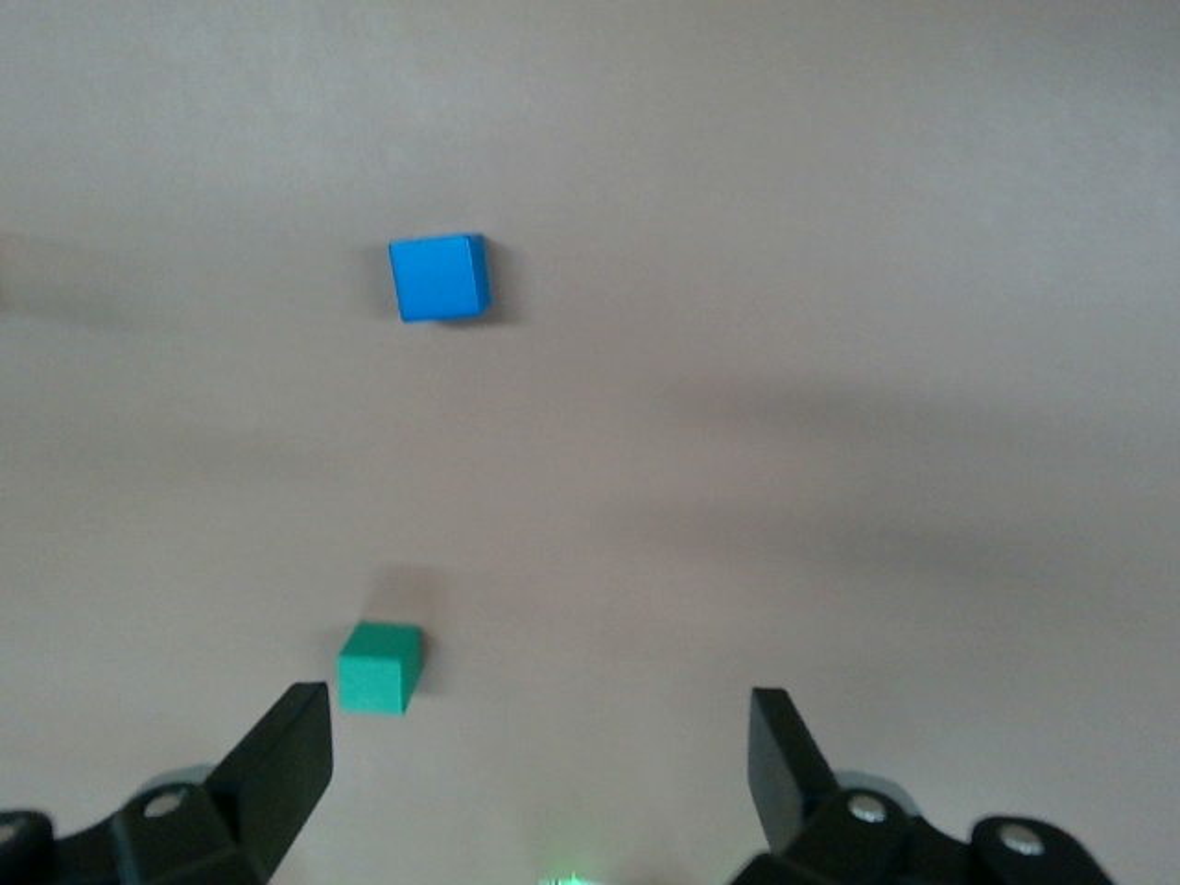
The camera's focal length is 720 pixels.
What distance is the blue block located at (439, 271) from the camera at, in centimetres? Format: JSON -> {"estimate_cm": 43.1}
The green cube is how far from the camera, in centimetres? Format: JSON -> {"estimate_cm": 52.4}
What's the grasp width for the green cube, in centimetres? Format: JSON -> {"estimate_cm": 6.1}
